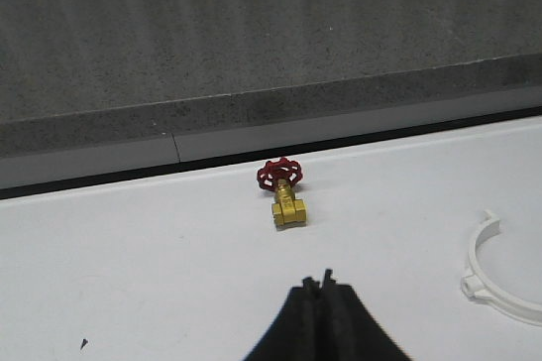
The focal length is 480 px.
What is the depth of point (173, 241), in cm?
51.1
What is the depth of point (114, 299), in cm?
45.4
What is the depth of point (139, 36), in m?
0.615
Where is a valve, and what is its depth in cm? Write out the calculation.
Location: (278, 178)
Endpoints: (276, 161), (290, 222)
Apparent span = √((290 − 276)² + (222 − 161)²) = 63 px
Physical span ≈ 7.1 cm
Depth = focal length × physical span ÷ apparent span = 480 × 7.1 ÷ 63 = 54.1 cm
